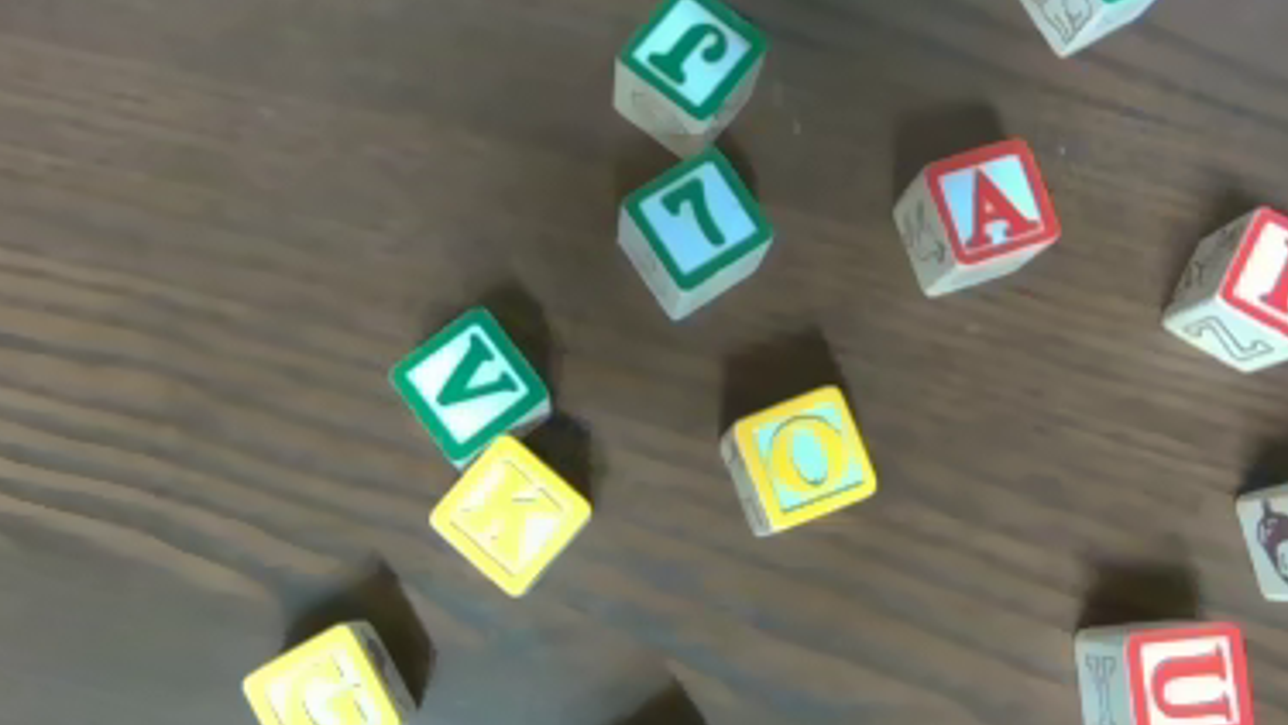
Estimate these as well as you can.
Q: If the photo were rotated 180 degrees, would the red-framed cube near (980, 221) be to the left or right of the yellow cube near (513, 513)?
A: Left
Q: From the camera's view, can you rule out the red-framed cube near (980, 221) being to the left of the yellow cube near (513, 513)?
A: Yes
